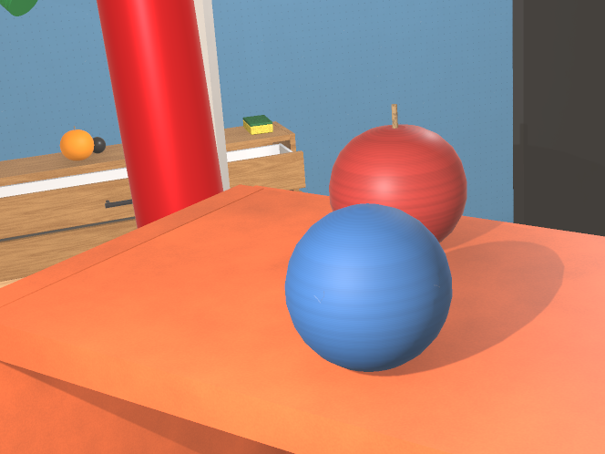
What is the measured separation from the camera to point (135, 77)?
0.603 meters

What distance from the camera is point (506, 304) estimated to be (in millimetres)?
402

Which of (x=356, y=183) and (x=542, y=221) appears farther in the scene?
(x=542, y=221)

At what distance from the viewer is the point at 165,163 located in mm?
614

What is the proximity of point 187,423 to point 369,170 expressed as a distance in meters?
0.189

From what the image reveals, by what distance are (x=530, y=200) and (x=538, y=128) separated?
0.147 ft

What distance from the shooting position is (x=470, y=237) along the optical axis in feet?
1.558

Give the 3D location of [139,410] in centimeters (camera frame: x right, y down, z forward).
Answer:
(-8.0, 9.0, 51.3)

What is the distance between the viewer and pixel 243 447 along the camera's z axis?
0.588m

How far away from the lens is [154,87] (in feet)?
1.979

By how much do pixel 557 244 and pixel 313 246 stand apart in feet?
0.533

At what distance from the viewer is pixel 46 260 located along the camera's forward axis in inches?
93.17

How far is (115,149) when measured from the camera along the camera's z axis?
254.3 centimetres

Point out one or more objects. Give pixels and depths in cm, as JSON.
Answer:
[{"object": "ball", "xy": [368, 287], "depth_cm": 32.6}]

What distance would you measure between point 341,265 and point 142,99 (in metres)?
0.308

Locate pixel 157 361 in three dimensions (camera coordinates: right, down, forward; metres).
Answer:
(-0.052, 0.048, 0.377)
